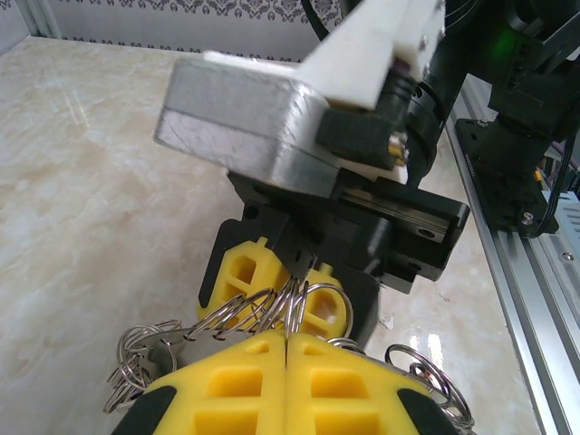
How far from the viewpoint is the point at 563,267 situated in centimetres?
33.9

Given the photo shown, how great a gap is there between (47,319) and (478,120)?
0.55 metres

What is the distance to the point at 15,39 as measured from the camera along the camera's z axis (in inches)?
24.97

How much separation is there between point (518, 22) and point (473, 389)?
240mm

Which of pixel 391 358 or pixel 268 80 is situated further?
pixel 391 358

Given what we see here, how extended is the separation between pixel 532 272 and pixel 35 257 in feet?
1.51

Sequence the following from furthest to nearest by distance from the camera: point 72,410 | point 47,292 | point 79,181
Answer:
point 79,181, point 47,292, point 72,410

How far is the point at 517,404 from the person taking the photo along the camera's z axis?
0.836ft

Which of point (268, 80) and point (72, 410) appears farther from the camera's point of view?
point (72, 410)

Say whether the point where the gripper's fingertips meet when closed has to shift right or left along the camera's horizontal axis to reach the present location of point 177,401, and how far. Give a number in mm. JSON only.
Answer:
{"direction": "left", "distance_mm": 19}

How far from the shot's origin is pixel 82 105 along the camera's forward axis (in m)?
0.49

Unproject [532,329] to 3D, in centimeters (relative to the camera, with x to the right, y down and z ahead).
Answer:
(20.8, 9.1, 29.5)

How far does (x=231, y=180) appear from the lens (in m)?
0.15

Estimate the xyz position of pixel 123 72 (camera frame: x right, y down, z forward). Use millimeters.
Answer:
(-253, -232, 557)

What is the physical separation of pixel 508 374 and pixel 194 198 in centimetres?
32.1

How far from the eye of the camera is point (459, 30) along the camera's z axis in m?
0.16

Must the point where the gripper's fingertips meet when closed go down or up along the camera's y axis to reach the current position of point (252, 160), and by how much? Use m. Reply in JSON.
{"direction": "up", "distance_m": 0.049}

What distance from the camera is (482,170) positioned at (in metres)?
0.42

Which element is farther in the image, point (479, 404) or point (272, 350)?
point (479, 404)

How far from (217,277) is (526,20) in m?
0.18

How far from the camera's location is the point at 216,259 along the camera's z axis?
14.6 centimetres

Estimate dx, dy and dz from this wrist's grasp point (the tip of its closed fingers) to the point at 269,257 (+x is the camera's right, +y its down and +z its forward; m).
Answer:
(-0.006, -0.020, 0.044)

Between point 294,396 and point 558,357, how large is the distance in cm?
31.7

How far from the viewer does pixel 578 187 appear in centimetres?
41.7

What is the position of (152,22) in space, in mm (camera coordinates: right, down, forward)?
(-246, -371, 661)

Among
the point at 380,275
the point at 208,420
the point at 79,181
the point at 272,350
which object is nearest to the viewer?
the point at 208,420

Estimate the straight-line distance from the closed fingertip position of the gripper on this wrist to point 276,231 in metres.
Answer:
0.06
